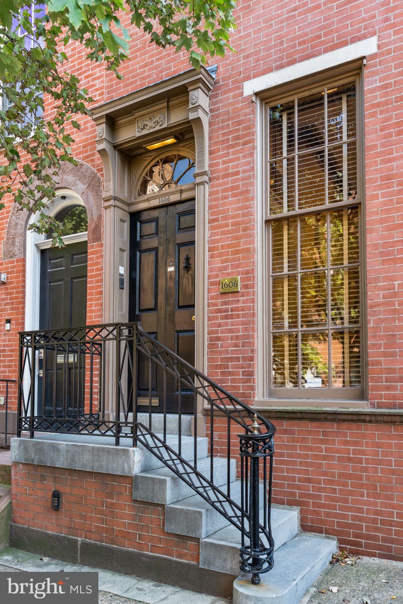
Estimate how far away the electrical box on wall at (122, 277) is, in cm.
609.4
